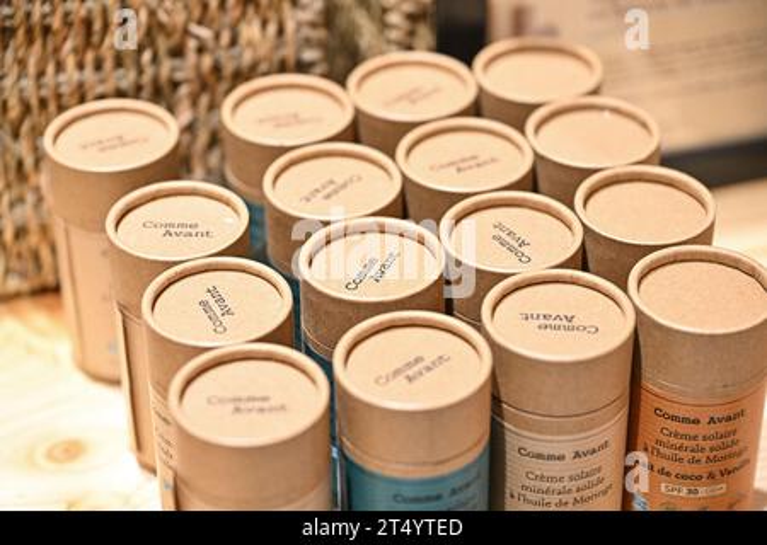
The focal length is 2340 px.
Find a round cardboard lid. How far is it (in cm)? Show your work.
Position in the image: (413, 389)
Edges: (334, 351), (488, 424)
Size in pixels = sqrt((488 - 334)^2 + (424 - 351)^2) = 170 px
Actual size ≈ 4.5 cm
Distance = focal length * actual size / size in pixels = 2340 * 4.5 / 170 = 61.9 cm
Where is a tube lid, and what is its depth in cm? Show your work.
Position in the image: (251, 426)
Edges: (242, 344), (261, 508)
Size in pixels = sqrt((261 - 242)^2 + (508 - 344)^2) = 165 px
Actual size ≈ 4.3 cm
Distance = focal length * actual size / size in pixels = 2340 * 4.3 / 165 = 61.0 cm
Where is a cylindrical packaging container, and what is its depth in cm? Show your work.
Position in the image: (155, 251)
Edges: (138, 458), (186, 183)
Size in pixels = sqrt((186 - 138)^2 + (458 - 183)^2) = 279 px
Actual size ≈ 8.2 cm
Distance = focal length * actual size / size in pixels = 2340 * 8.2 / 279 = 68.8 cm
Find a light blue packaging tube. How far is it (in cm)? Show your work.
Position in the image: (418, 489)
Edges: (345, 489), (488, 487)
Size in pixels = sqrt((488 - 345)^2 + (489 - 487)^2) = 143 px
Actual size ≈ 3.8 cm
Distance = focal length * actual size / size in pixels = 2340 * 3.8 / 143 = 62.2 cm
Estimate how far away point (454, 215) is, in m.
0.679
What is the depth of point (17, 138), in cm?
75.9
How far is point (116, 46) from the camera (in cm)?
74.7
